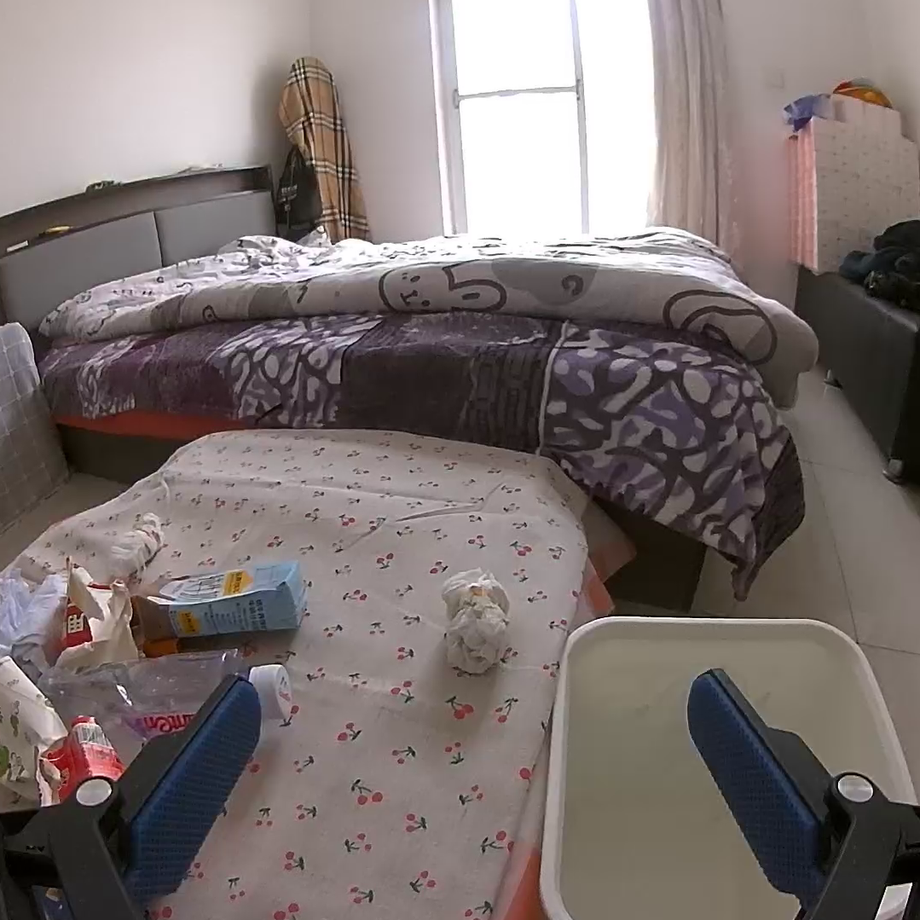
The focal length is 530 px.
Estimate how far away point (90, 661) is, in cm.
27.0
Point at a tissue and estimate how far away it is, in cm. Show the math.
Location: (477, 622)
Edge pixels: (447, 623), (509, 620)
Size in the image = sqrt((509 - 447)^2 + (623 - 620)^2) = 62 px
Physical size: about 3.8 cm
Depth = focal length * physical size / size in the image = 530 * 3.8 / 62 = 32.5 cm
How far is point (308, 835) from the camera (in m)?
0.228
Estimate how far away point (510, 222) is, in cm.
236.2
